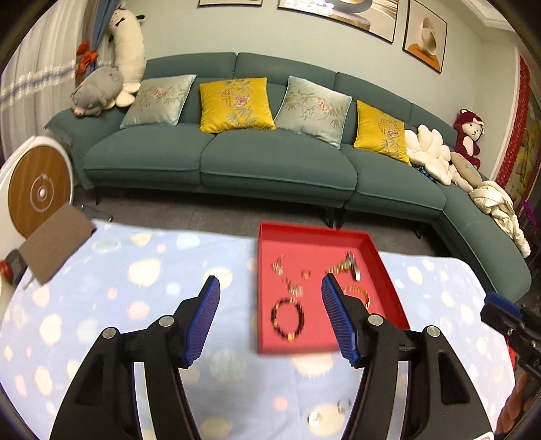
<question>How far away from the viewer does pixel (x=254, y=159) sit?</question>
<answer>84.5 centimeters</answer>
<question>How far away from the viewer does pixel (x=272, y=320) sit?</question>
<answer>29.8 centimeters</answer>
<question>How far away from the viewer does pixel (x=140, y=364) sit?</question>
<answer>20.1 centimeters</answer>
